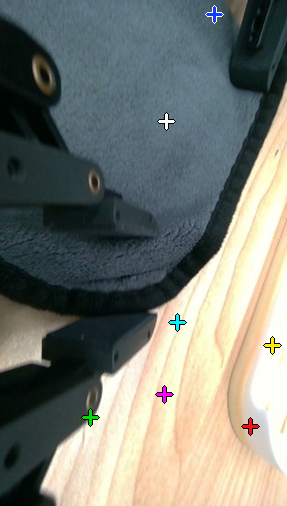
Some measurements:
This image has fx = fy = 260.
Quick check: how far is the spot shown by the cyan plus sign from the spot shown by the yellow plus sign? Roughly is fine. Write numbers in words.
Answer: Five centimetres.
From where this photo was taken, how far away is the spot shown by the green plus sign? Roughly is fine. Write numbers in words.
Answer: Seven centimetres.
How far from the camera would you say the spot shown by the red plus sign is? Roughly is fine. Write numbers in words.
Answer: Thirteen centimetres.
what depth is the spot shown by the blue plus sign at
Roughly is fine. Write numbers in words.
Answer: Fourteen centimetres.
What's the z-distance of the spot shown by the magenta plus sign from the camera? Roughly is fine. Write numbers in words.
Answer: Twelve centimetres.
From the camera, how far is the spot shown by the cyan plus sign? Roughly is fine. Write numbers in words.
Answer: Thirteen centimetres.
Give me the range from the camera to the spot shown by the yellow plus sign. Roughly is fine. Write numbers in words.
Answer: Fourteen centimetres.
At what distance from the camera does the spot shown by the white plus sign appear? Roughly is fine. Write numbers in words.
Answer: Eleven centimetres.
